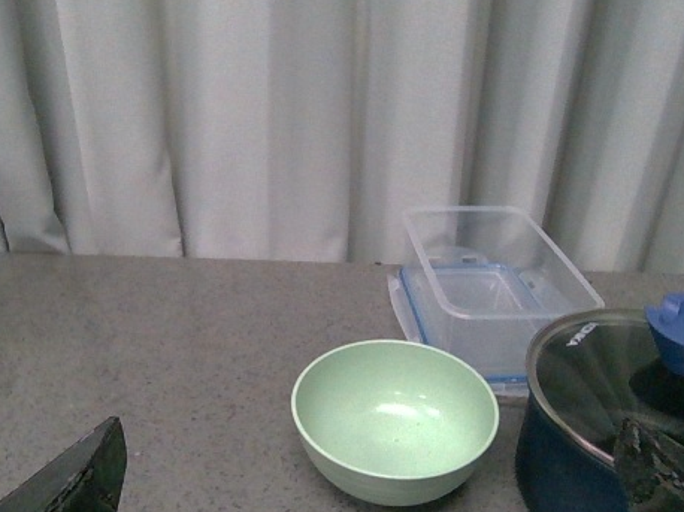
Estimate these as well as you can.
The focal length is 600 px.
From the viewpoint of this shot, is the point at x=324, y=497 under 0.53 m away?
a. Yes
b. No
a.

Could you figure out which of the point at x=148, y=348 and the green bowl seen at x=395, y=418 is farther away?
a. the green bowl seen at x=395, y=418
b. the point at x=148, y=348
b.

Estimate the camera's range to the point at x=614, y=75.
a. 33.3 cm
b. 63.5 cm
b.

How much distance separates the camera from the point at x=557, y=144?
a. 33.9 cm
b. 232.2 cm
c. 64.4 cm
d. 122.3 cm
c.

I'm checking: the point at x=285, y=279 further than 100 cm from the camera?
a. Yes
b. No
b.

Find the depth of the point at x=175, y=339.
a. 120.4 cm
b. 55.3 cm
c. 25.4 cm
b.

